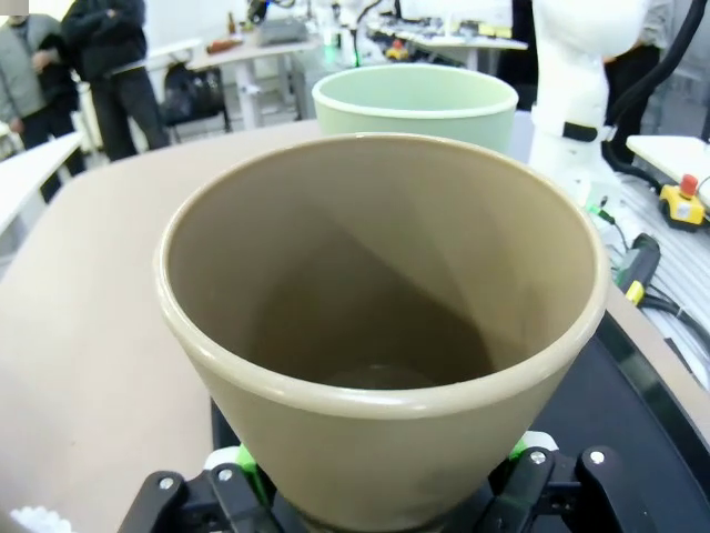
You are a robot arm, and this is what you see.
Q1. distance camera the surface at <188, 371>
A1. 245mm.

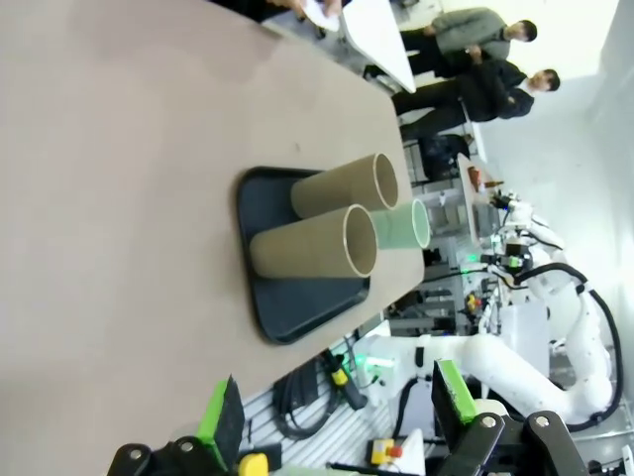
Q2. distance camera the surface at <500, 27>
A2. 2058mm.

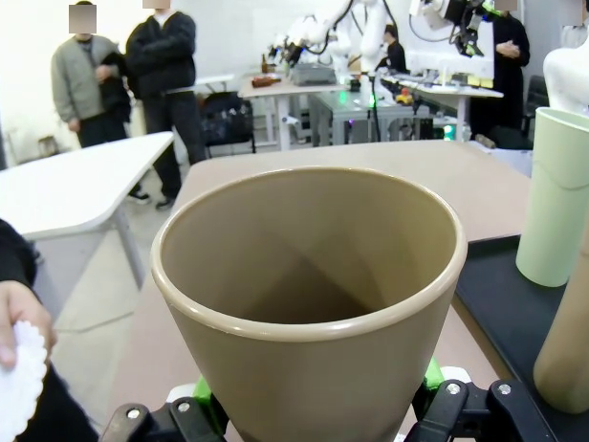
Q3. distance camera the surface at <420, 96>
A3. 1990mm.

